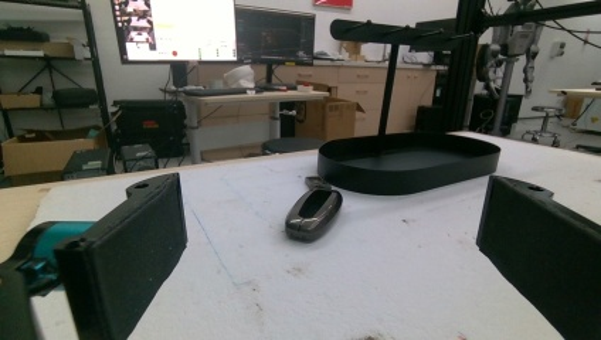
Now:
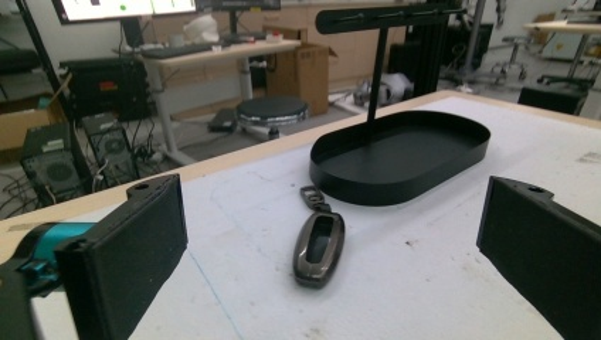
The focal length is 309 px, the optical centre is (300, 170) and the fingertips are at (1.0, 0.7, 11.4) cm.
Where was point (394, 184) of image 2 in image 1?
[396, 173]
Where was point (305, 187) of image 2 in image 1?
[311, 177]
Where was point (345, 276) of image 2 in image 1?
[335, 237]
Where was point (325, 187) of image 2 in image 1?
[330, 178]
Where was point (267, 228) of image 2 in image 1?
[268, 201]
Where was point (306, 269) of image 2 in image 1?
[298, 222]
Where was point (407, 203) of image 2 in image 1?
[409, 195]
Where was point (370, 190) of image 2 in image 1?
[373, 179]
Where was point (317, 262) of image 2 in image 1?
[310, 217]
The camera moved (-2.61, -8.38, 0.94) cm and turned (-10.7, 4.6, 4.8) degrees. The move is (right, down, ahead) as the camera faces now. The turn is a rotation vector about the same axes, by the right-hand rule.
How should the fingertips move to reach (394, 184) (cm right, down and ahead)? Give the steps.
Same point in image 1: (396, 173)
Lens distortion: small
Corrected for the turn = (396, 173) rotated by (10.7, -4.6, -4.8) degrees = (368, 108)
Shift in y = 108 − 184 = -76 px
Pixels from centre = 108 − 170 = -62 px
Depth = (focal length × move down − pixels from centre × move ahead) ÷ shift = (309 × (-8.38) − (-62) × 0.94) ÷ (-76) = (-2589.42 − (-58.28)) ÷ (-76) = -2531.14 ÷ (-76) = 33.3 cm
Right of the camera = (x − centre x) × depth ÷ focal length = (394 − 300) × 33.3 ÷ 309 = 10.1 cm
Down from the camera = (y − centre y) × depth ÷ focal length = (184 − 170) × 33.3 ÷ 309 = 1.5 cm
From the fingertips = (right, down, depth) − fingertips = (10.1, 1.5, 33.3) − (1.0, 0.7, 11.4) = (9.1, 0.8, 21.9) cm
Between the fingers? no
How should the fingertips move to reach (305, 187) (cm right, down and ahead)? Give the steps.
Same point in image 1: (311, 177)
Lens distortion: small
Corrected for the turn = (311, 177) rotated by (10.7, -4.6, -4.8) degrees = (284, 119)
Shift in y = 119 − 187 = -68 px
Pixels from centre = 119 − 170 = -51 px
Depth = (focal length × move down − pixels from centre × move ahead) ÷ shift = (309 × (-8.38) − (-51) × 0.94) ÷ (-68) = (-2589.42 − (-47.94)) ÷ (-68) = -2541.48 ÷ (-68) = 37.4 cm
Right of the camera = (x − centre x) × depth ÷ focal length = (305 − 300) × 37.4 ÷ 309 = 0.6 cm
Down from the camera = (y − centre y) × depth ÷ focal length = (187 − 170) × 37.4 ÷ 309 = 2.1 cm
From the fingertips = (right, down, depth) − fingertips = (0.6, 2.1, 37.4) − (1.0, 0.7, 11.4) = (-0.4, 1.4, 26.0) cm
Between the fingers? no
